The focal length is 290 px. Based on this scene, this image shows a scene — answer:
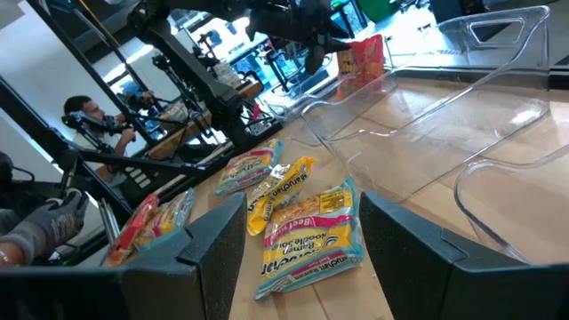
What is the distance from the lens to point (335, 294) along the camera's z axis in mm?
255

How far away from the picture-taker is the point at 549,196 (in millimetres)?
227

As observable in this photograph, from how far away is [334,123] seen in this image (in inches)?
20.87

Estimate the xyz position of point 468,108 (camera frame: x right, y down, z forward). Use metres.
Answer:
(0.219, -0.060, 0.339)

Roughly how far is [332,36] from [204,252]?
584 mm

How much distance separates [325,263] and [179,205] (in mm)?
377

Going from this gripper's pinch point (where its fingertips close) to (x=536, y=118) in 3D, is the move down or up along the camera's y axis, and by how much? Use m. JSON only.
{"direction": "up", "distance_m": 0.060}

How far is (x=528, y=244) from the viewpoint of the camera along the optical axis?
20.7cm

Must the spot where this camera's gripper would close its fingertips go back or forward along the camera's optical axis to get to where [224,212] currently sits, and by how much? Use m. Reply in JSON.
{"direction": "back", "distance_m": 0.023}

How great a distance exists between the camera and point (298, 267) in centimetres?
27.8

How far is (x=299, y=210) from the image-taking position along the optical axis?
34.7 centimetres

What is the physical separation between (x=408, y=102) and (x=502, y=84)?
0.14m

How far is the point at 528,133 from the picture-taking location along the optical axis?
285mm

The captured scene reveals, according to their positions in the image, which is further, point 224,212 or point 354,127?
point 354,127

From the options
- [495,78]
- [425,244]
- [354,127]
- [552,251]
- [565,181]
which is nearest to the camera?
[425,244]

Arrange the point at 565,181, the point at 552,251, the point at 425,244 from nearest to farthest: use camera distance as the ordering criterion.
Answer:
1. the point at 425,244
2. the point at 552,251
3. the point at 565,181

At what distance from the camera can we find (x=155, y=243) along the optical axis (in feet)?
1.72

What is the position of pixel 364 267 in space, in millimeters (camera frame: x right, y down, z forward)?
(75, 98, 262)

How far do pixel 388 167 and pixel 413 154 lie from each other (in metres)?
0.03

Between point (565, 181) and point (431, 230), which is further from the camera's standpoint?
point (565, 181)

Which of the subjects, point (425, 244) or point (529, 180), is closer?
point (425, 244)

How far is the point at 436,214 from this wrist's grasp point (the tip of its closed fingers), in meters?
0.21

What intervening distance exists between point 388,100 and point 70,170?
676mm

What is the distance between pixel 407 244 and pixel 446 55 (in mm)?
517

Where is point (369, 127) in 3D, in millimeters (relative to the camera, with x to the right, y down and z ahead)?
(134, -49, 447)

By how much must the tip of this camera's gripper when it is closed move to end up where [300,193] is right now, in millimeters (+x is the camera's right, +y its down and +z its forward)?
(14, 29, 294)

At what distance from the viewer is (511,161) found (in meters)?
0.27
